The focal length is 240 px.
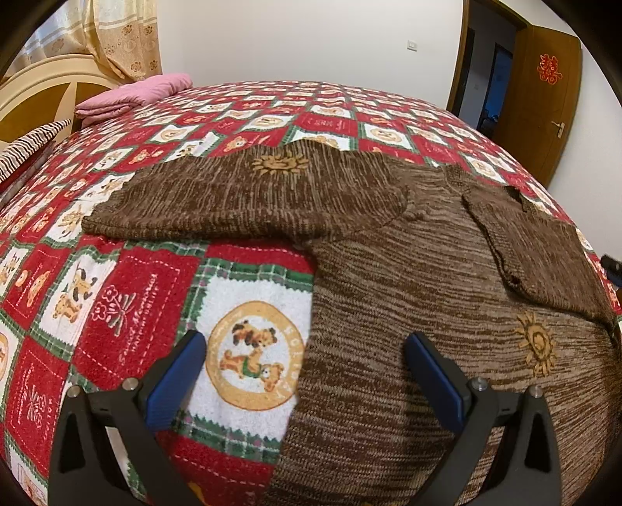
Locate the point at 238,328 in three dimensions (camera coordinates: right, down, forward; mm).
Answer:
(-32, 31, 113)

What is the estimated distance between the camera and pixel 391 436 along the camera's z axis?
0.079 meters

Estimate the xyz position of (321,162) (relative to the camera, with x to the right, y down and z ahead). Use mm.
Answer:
(18, -104, 225)

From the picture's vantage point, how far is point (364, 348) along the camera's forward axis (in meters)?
0.105

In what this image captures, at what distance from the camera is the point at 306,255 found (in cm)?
14.6

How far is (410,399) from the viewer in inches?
3.52

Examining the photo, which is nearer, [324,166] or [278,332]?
[278,332]

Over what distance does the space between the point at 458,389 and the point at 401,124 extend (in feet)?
1.655

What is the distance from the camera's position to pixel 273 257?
0.469 ft

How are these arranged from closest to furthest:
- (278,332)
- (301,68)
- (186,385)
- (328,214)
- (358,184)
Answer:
(186,385) → (278,332) → (328,214) → (358,184) → (301,68)

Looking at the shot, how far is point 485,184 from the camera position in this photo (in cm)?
26.3

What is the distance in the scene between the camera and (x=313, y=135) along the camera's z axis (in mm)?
293

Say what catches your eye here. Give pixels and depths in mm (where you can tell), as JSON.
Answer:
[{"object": "pink folded blanket", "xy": [132, 93]}, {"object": "small brown knitted sweater", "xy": [407, 311], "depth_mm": 120}, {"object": "wooden door", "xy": [536, 101]}, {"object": "striped pillow", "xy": [27, 148]}]

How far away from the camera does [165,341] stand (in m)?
0.104

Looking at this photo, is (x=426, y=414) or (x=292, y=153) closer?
(x=426, y=414)

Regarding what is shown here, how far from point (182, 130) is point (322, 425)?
0.478m

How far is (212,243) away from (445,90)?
7.944 ft

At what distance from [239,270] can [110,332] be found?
0.297 ft
